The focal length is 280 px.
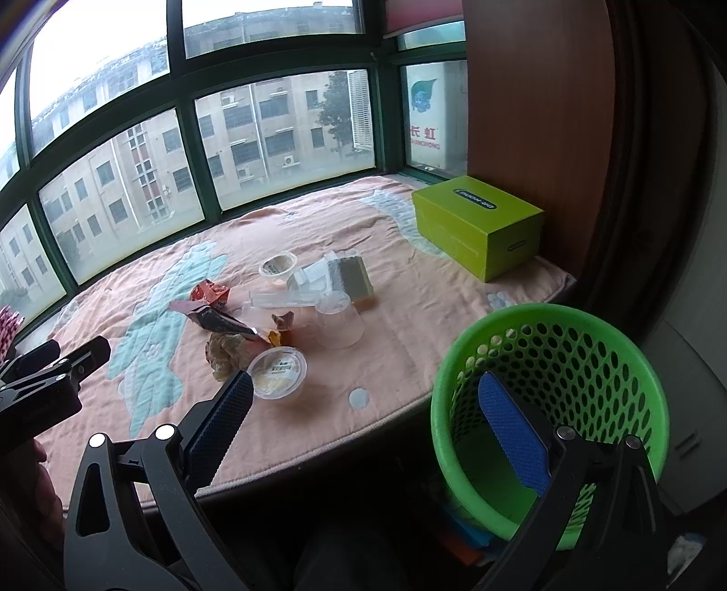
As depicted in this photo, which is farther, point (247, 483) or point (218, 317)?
point (218, 317)

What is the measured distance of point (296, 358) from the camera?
0.957ft

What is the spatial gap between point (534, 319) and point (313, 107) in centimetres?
83.8

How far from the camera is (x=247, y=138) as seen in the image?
0.689 meters

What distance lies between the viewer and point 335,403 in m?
0.279

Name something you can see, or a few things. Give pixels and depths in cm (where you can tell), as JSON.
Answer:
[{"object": "green mesh basket", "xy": [550, 396]}, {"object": "lime green box", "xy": [477, 223], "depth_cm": 37.4}, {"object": "lidded pudding cup", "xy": [277, 373], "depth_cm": 28.2}, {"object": "brown wall panel", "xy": [536, 114], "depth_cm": 32.3}]

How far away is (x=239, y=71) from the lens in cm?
52.8

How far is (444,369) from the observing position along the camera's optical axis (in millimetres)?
240

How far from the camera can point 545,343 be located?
0.984ft

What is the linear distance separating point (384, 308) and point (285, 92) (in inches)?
28.72

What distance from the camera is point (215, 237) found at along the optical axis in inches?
26.20

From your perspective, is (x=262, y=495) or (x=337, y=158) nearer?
(x=262, y=495)

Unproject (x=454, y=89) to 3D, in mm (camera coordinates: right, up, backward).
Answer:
(275, 631, -664)

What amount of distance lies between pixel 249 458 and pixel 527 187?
0.568 m

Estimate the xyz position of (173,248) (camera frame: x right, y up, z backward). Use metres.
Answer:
(-0.540, 0.128, -0.646)

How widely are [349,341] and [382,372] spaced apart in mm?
61

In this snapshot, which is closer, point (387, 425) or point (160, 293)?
point (387, 425)

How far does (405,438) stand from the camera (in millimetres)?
278
